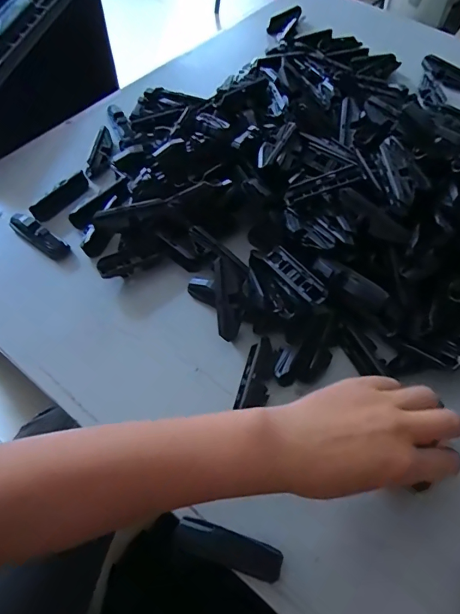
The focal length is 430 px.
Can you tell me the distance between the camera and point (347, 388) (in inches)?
11.52

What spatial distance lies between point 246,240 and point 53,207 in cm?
20.9

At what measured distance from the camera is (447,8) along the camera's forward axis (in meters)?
1.701

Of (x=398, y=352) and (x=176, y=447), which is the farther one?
(x=398, y=352)

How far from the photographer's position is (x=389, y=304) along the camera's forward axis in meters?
0.379

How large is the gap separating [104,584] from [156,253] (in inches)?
23.68

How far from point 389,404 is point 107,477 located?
17.8cm

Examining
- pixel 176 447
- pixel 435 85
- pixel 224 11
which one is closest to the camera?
pixel 176 447

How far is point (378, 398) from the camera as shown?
28.2cm

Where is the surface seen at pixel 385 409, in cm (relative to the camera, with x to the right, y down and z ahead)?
(9.9, 6.5, 27.6)

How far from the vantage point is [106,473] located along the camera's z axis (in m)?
0.240

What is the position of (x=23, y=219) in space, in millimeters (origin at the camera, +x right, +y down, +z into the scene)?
(-207, -88, 435)

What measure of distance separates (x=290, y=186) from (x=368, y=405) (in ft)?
0.744

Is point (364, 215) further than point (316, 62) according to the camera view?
No

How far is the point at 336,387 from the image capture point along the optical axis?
0.966 feet

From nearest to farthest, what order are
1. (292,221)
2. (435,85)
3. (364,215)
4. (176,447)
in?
(176,447) < (364,215) < (292,221) < (435,85)

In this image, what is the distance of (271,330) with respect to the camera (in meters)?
0.392

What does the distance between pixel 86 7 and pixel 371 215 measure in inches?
23.48

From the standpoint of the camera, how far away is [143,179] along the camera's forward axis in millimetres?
446

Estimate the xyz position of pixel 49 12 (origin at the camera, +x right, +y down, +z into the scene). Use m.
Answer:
(-0.244, -0.400, 0.589)

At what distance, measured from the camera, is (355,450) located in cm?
26.7

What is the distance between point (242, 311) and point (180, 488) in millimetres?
166

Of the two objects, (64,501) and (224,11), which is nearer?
(64,501)
